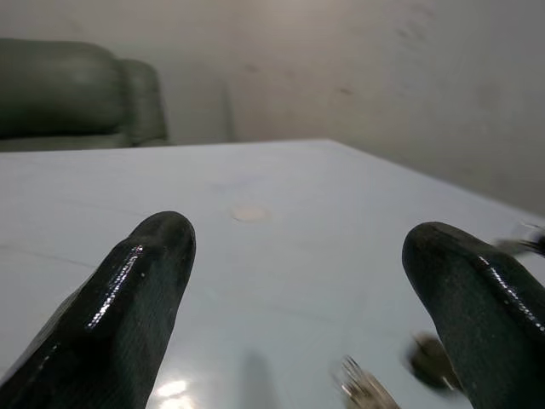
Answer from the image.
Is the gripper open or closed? The gripper is open, with its two fingers spread apart.
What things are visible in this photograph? A white table, two black gripper fingers, a dark green padded seat, a pale wall and a few small blurred objects, some of them metallic, are visible.
Tell me the distance from the viewpoint to the point at (363, 388). No need to be exact. 21 centimeters
Depth to the surface at (108, 151), please. No need to be exact. 87 centimeters
Give me the depth of the surface at (309, 142). No need to be exact. 88 centimeters
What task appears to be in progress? Possibly reaching for small tabletop objects
Where along the depth axis is the surface at (478, 151), counting from the camera? No need to be exact. 81 centimeters
